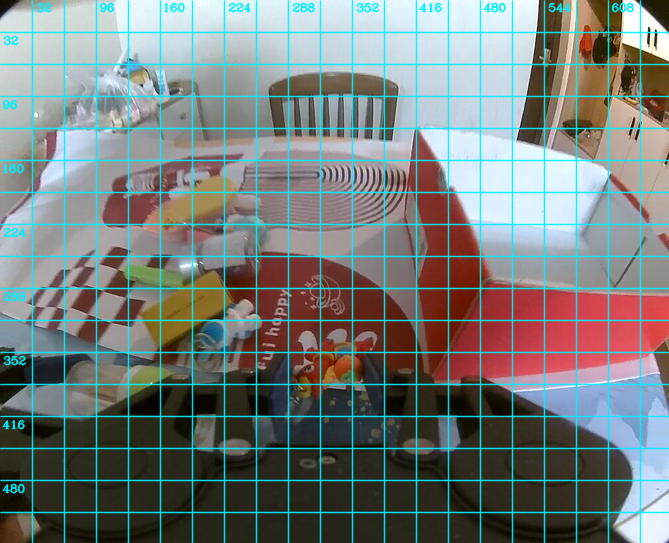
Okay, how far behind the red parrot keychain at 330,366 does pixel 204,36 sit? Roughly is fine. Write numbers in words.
six hundred seventy-four millimetres
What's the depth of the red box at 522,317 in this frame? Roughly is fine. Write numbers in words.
one hundred forty-five millimetres
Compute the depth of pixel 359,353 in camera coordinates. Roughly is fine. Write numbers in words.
one hundred forty-three millimetres
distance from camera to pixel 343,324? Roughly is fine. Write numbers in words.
two hundred forty-five millimetres
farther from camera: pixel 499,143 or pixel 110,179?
pixel 110,179
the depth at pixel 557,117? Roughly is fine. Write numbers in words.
one thousand nine hundred five millimetres
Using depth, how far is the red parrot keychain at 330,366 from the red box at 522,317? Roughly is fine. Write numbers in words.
one hundred seven millimetres
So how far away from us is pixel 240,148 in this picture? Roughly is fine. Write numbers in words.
four hundred ninety-five millimetres
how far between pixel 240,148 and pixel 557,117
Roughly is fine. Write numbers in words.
two thousand nine hundred sixteen millimetres
